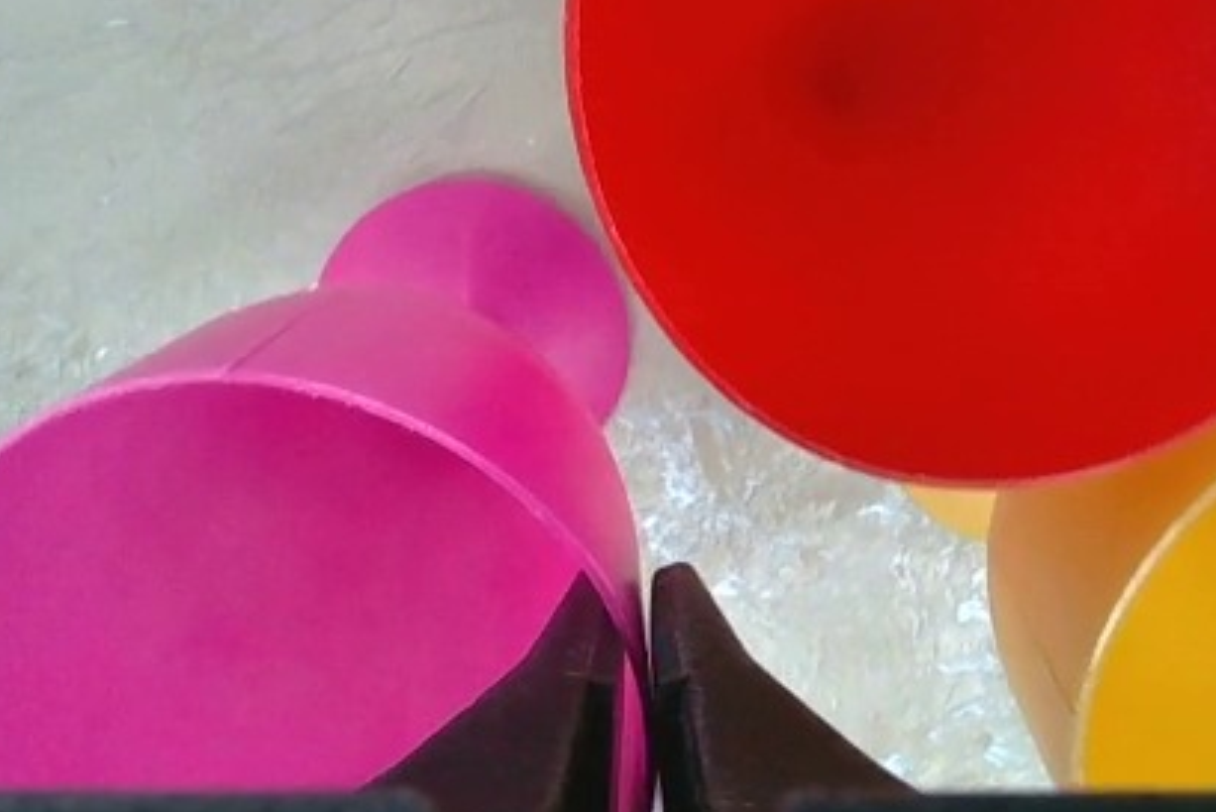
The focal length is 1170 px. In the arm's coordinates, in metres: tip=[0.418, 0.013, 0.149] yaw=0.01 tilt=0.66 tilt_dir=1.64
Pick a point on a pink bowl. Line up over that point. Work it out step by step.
Pink bowl: at (286, 539)
Where the gripper would land: (671, 401)
Error right in the image ≈ -0.056 m
Error up in the image ≈ -0.002 m
Image right, in the arm's axes = (cos(yaw), sin(yaw)) = (cos(0.01), sin(0.01)) = (1.000, 0.010)
Image up, in the arm's axes = (-sin(yaw), cos(yaw)) = (-0.010, 1.000)
Move = error right · image right + error up · image up = -0.056 · (1.000, 0.010) + (-0.002) · (-0.010, 1.000) = (-0.056, -0.003) m
Target = tip + move = (0.418, 0.013) + (-0.056, -0.003) = (0.362, 0.010) m
Length of the move = √((-0.056)² + (-0.003)²) = 0.056 m
Lined up already (within 0.02 m)? 0.056 ≥ 0.02, so no
